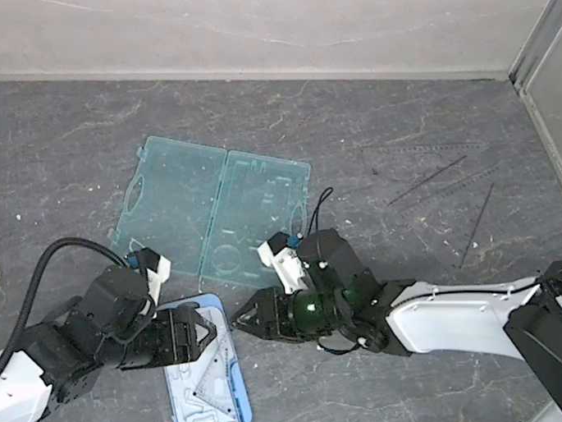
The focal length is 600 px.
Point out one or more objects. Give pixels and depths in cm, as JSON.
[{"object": "clear plastic triangle ruler", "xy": [445, 208], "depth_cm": 104.1}]
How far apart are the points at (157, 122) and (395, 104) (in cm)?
47.2
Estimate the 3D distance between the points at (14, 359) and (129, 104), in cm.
66.7
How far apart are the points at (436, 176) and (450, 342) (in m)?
0.524
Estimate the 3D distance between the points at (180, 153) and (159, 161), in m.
0.048
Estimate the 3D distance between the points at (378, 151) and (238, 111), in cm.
27.7
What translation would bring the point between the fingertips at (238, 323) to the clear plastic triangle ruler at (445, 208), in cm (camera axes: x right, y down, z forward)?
36.9, -14.4, 16.8
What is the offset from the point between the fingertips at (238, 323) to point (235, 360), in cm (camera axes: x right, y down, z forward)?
-0.4, 4.8, -1.7
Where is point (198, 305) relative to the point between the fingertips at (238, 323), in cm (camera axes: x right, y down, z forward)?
-5.8, -1.4, 3.7
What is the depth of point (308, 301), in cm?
78.6
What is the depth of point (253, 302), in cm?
82.9
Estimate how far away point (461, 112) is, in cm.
117.6
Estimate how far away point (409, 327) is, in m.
0.641
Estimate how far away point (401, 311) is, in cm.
64.4
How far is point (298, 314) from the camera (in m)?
0.788
